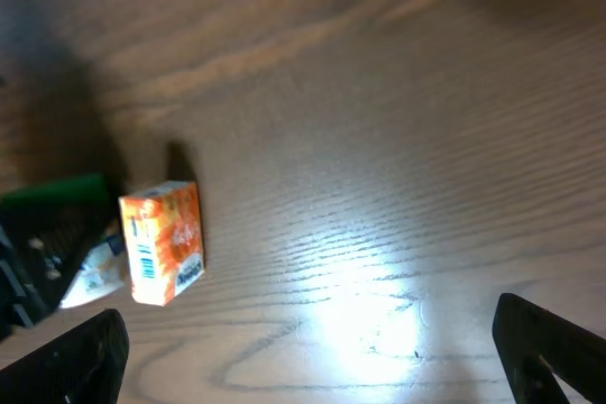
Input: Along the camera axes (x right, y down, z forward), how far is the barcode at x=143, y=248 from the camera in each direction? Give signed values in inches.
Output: (-3.9, 1.2, 9.1)
